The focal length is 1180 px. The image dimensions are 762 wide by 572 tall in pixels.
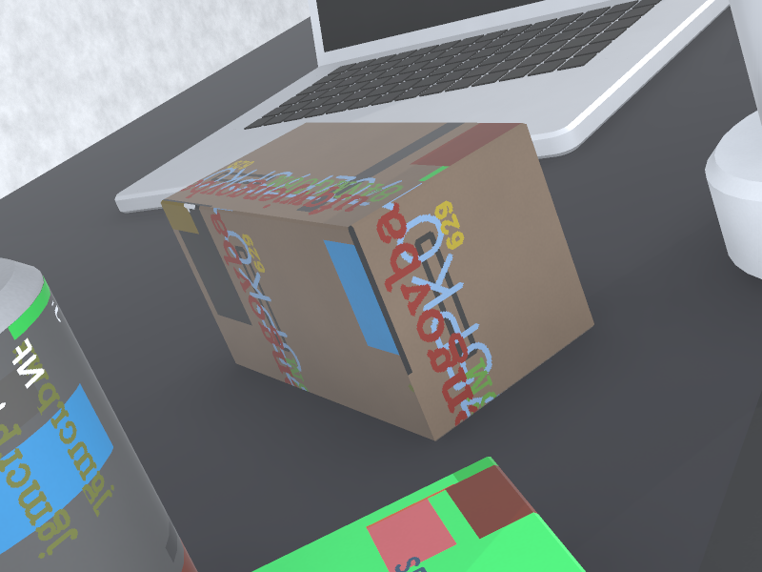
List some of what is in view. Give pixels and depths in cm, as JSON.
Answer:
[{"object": "box", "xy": [387, 265], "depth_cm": 32.8}]

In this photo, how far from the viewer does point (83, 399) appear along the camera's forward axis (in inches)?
9.61

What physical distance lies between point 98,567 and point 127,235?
0.477 meters

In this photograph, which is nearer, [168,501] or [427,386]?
[427,386]

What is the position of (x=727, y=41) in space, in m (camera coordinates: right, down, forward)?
(0.177, -0.125, 0.604)

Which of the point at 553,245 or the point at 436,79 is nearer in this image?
the point at 553,245

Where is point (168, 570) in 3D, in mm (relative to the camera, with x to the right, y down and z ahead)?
(-46, 62, 258)

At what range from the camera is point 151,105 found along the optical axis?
354.6cm

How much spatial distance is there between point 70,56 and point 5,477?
3.214m

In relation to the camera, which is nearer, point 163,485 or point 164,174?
point 163,485

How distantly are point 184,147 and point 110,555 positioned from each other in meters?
0.659

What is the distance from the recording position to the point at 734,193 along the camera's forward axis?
0.345 metres

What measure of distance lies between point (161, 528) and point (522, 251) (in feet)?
0.475

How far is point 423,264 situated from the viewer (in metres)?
0.334

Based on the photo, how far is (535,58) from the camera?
2.181 ft

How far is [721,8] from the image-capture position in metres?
0.653

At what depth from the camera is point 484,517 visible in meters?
0.249

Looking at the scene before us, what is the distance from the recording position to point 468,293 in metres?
0.344
